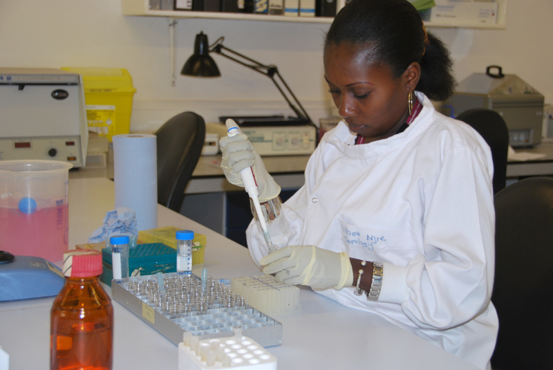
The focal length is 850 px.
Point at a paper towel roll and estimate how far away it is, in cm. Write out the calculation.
Position in the image: (137, 177)
Opposite edges: (130, 133), (144, 229)
Size in pixels = √((144 - 130)² + (229 - 133)²) = 97 px
Physical size ≈ 22.7 cm
Depth = focal length × physical size / size in pixels = 850 × 22.7 / 97 = 198.9 cm
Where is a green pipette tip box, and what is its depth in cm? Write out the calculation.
Position in the image: (142, 261)
Opposite edges: (104, 266), (176, 255)
Size in pixels = √((176 - 104)² + (266 - 255)²) = 73 px
Physical size ≈ 15.0 cm
Depth = focal length × physical size / size in pixels = 850 × 15.0 / 73 = 174.7 cm
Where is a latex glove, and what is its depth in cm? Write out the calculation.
Position in the image: (310, 267)
Opposite edges: (260, 261), (352, 272)
Size in pixels = √((352 - 260)² + (272 - 261)²) = 93 px
Physical size ≈ 18.0 cm
Depth = focal length × physical size / size in pixels = 850 × 18.0 / 93 = 164.5 cm
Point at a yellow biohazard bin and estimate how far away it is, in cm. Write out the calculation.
Position in the image: (107, 99)
Opposite edges: (97, 67), (117, 134)
Size in pixels = √((117 - 97)² + (134 - 67)²) = 70 px
Physical size ≈ 26.7 cm
Depth = focal length × physical size / size in pixels = 850 × 26.7 / 70 = 324.2 cm
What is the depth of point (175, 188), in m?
2.53
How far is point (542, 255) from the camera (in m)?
1.73
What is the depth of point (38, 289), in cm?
164.4
